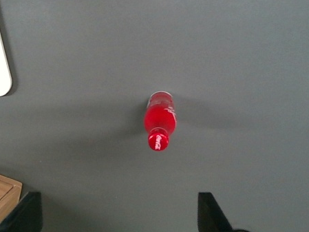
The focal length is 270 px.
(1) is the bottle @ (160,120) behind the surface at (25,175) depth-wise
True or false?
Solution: false
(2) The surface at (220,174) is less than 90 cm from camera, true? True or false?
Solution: true
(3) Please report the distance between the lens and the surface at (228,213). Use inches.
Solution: approx. 24.1 in
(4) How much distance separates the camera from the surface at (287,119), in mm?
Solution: approx. 537 mm
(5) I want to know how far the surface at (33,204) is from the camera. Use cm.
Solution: approx. 12.9 cm
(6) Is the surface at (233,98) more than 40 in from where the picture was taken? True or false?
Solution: false
